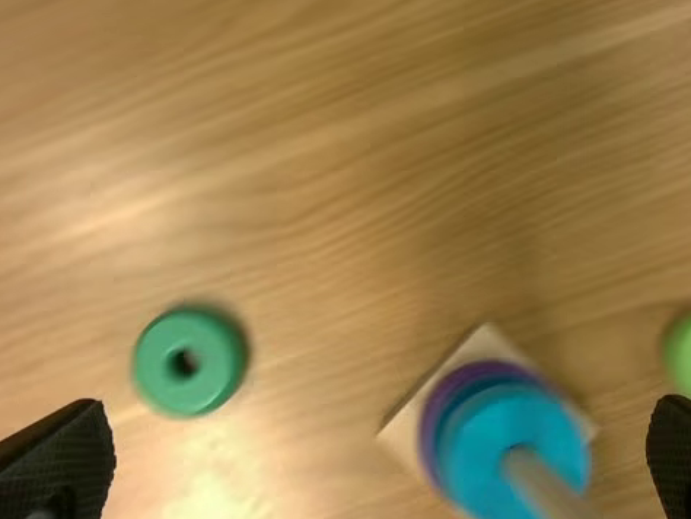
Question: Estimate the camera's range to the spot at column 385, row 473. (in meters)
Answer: 0.318 m

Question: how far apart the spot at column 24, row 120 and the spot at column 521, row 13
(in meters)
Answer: 0.299 m

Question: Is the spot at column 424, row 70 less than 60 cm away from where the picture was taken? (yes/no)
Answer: yes

